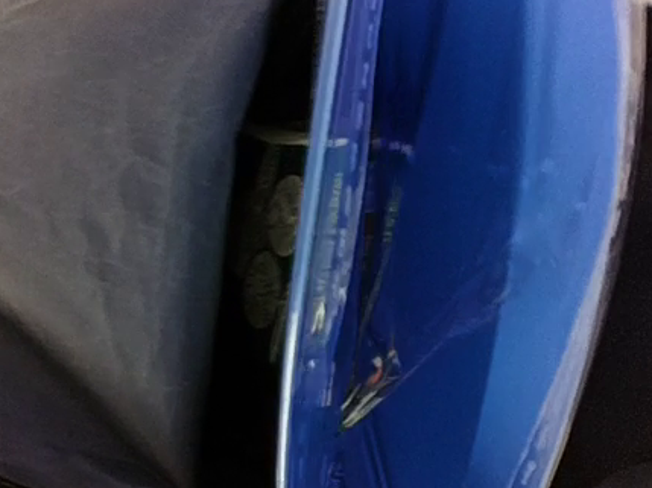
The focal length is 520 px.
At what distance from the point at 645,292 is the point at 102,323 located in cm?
22.4

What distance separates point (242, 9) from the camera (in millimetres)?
229

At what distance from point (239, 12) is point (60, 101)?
0.307ft

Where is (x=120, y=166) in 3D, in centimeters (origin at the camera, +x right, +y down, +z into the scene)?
(-9.2, -3.5, 22.1)

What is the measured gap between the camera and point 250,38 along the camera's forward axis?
23.2cm

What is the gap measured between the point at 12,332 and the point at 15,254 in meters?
0.034

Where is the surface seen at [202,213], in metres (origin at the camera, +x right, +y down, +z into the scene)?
(-0.054, -0.014, 0.227)

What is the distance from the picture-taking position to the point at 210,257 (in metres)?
0.228

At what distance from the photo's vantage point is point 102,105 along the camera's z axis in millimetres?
220

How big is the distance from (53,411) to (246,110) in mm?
162

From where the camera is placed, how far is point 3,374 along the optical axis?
191 mm

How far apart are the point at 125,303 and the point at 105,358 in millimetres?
26

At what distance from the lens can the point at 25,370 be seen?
196mm

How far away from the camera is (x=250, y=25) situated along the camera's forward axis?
0.231 m

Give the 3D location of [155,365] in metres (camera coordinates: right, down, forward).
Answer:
(-0.073, 0.053, 0.214)

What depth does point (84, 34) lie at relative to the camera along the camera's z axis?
0.217 metres

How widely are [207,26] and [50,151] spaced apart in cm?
9.2

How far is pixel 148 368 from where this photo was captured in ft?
0.698
